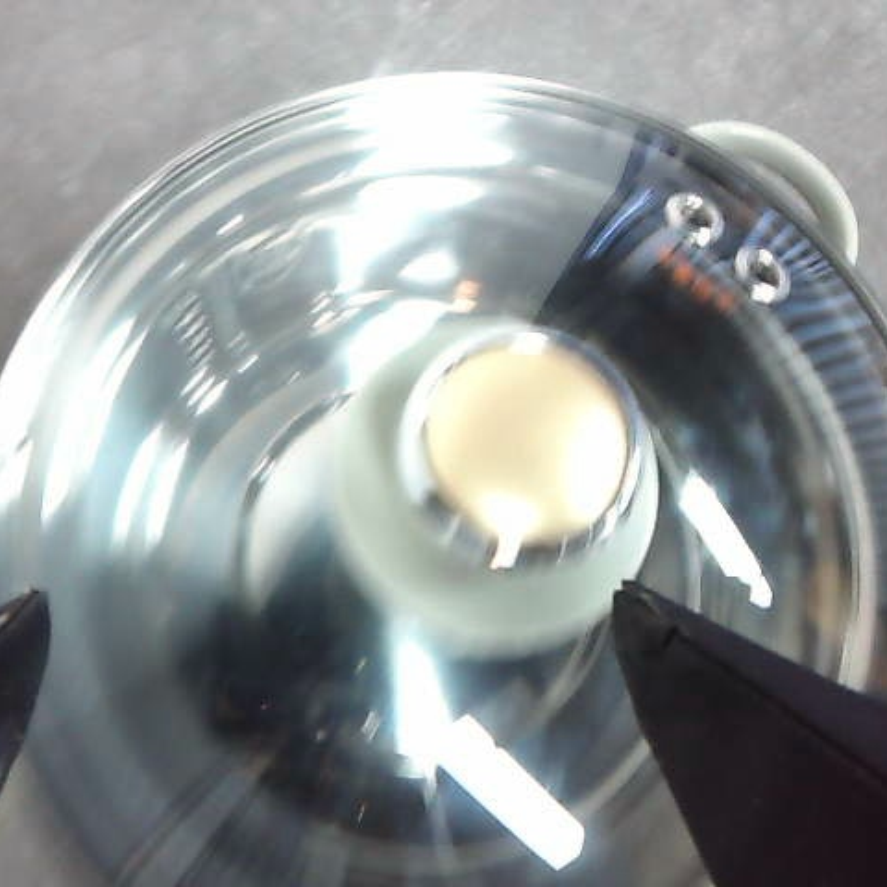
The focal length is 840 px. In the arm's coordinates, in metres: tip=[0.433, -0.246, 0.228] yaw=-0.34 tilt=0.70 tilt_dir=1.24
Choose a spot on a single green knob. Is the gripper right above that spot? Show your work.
Single green knob: at (512, 486)
Spot straight below the gripper: (339, 691)
Error right in the image: about 0.034 m
Error up in the image: about 0.026 m
Image right, in the arm's axes = (cos(yaw), sin(yaw)) = (cos(-0.34), sin(-0.34)) = (0.943, -0.333)
Image up, in the arm's axes = (-sin(yaw), cos(yaw)) = (0.333, 0.943)
Move = error right * image right + error up * image up = 0.034 * (0.943, -0.333) + 0.026 * (0.333, 0.943) = (0.041, 0.013) m
Goal = tip + move = (0.433, -0.246) + (0.041, 0.013) = (0.474, -0.233) m
Distance to move = sqrt(0.041^2 + 0.013^2) = 0.043 m
Lined up (within 0.02 m)? 0.043 >= 0.02, so no
